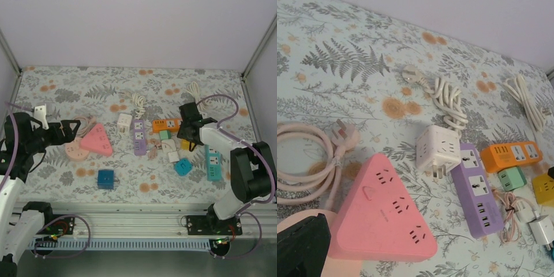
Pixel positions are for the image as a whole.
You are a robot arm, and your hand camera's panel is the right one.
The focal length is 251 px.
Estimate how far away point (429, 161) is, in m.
0.384
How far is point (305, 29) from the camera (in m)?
0.431
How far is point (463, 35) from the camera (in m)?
0.685
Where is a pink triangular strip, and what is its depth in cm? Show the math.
Pixel: (384, 213)
Opposite edges: (383, 260), (386, 156)
Size in the image = √((386 - 383)² + (260 - 156)²) = 104 px
Actual size ≈ 12.9 cm
Depth = focal length · actual size / size in the image = 251 · 12.9 / 104 = 31.1 cm
